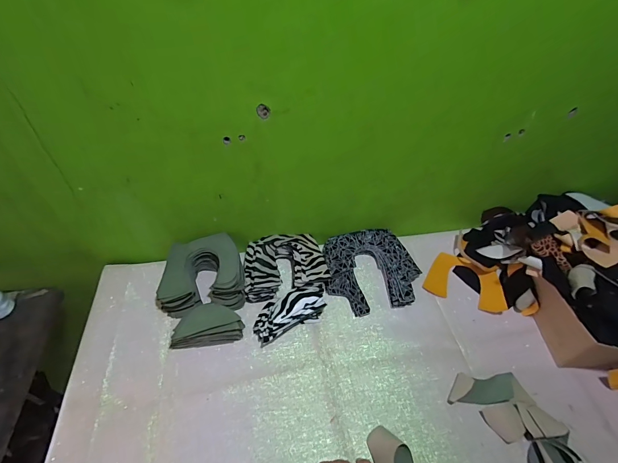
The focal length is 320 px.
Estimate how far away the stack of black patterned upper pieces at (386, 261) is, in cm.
69.4
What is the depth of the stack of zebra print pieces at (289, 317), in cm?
61.7
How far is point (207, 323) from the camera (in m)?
0.570
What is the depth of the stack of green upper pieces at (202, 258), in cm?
64.9
